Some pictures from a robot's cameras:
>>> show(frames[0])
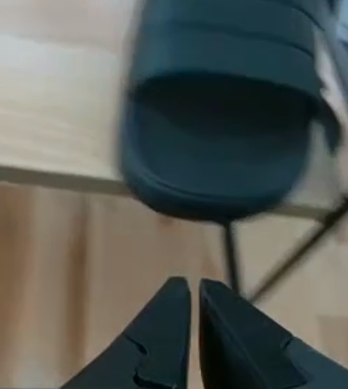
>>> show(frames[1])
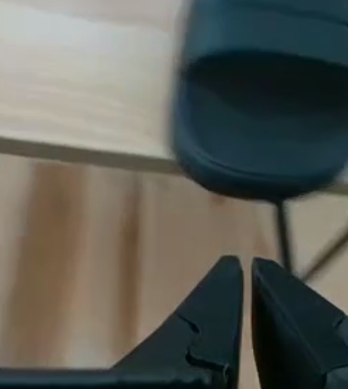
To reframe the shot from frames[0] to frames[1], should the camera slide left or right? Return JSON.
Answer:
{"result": "left"}
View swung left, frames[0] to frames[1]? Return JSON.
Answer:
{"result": "yes"}
